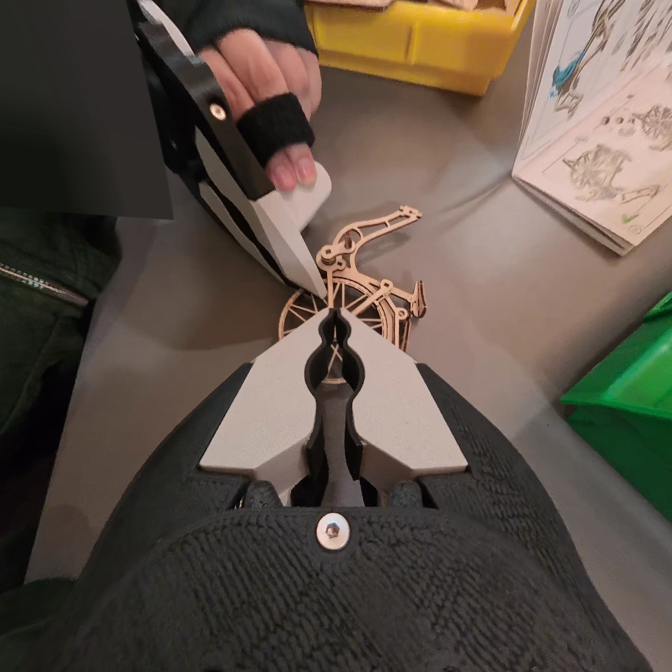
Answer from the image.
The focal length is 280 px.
How far do you reckon the grey table at 454,345 is from the green plastic bin at 625,407?
a. 4.0cm
b. 8.1cm
c. 16.4cm
d. 2.0cm
Answer: b
I need to know which is nearer the camera, the yellow plastic bin at 400,32 or the green plastic bin at 625,407.
a. the green plastic bin
b. the yellow plastic bin
Answer: a
What distance separates the open white instruction booklet at 600,145 from the camera?
a. 19.3cm
b. 13.1cm
c. 42.1cm
d. 28.5cm
Answer: a
Between the grey table at 454,345 and the surface at 118,301, what's closest to the camera?
a. the surface at 118,301
b. the grey table at 454,345
Answer: b
Need to know if the surface at 268,142 is further from the camera than the surface at 394,18.
a. Yes
b. No
Answer: b
Is distance camera to the surface at 269,321 smaller than 14cm?
a. No
b. Yes
Answer: a
